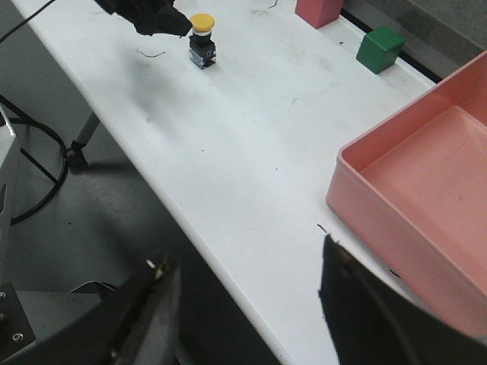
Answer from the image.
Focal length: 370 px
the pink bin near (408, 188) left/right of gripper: Right
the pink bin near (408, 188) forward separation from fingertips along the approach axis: 36.6 cm
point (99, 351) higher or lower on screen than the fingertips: Lower
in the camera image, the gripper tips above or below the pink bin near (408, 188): Below
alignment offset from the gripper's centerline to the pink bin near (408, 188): 21.6 cm right; 12.3 cm down
